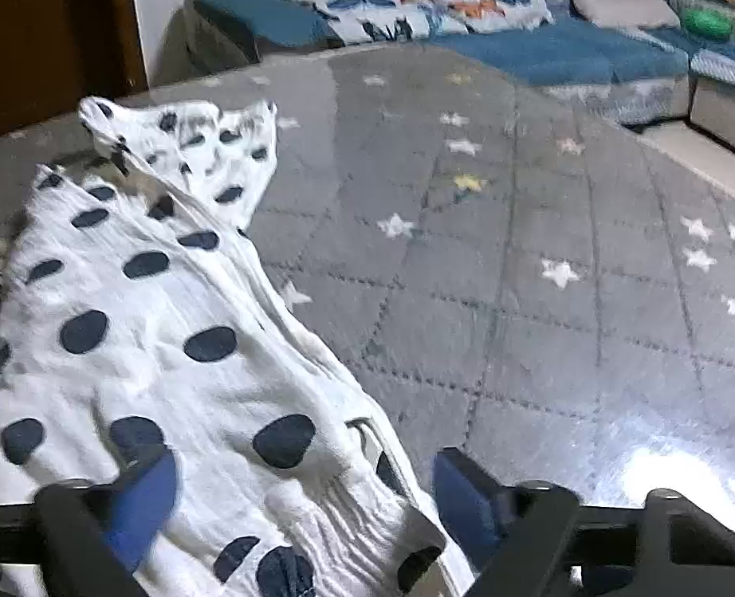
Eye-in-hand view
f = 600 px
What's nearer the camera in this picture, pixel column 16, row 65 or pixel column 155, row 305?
Pixel column 155, row 305, it seems.
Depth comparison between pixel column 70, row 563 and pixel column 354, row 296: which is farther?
It would be pixel column 354, row 296.
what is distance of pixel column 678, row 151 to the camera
Somewhere near 203.5 centimetres.
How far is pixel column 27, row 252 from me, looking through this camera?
Maybe 26.2 centimetres.
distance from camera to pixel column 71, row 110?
208.5 centimetres.
